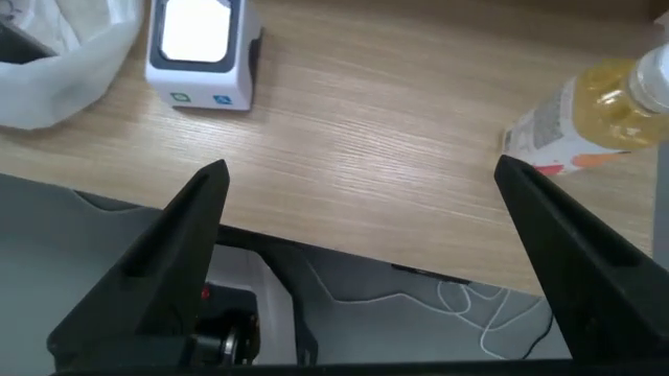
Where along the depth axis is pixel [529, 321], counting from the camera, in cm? Around 100.5 centimeters.
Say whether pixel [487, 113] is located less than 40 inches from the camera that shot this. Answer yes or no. yes
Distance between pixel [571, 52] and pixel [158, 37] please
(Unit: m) Around 0.451 meters, point to point.
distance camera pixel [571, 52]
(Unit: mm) Close to 396 millimeters.
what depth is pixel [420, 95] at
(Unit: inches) 15.1 inches, roughly.
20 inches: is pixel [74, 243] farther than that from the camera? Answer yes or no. yes
